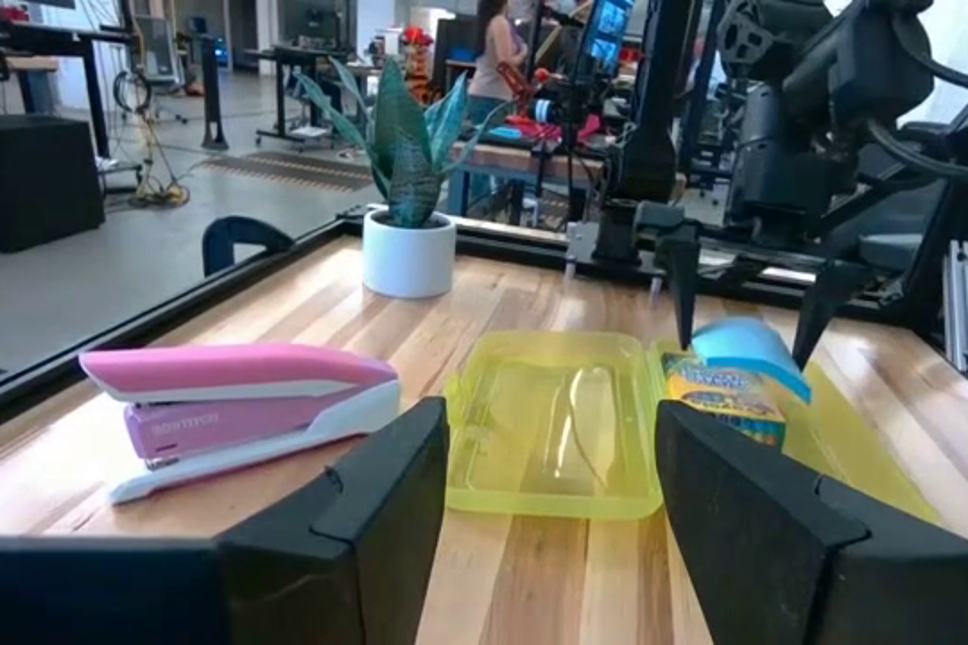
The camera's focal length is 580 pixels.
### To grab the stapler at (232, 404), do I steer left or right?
left

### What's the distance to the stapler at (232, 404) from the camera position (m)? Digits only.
0.319

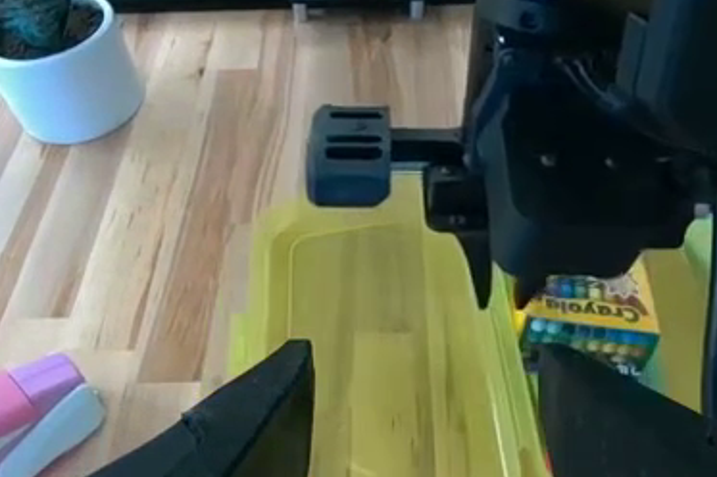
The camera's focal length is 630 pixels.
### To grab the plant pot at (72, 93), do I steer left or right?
left

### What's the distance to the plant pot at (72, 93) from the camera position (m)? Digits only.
0.445

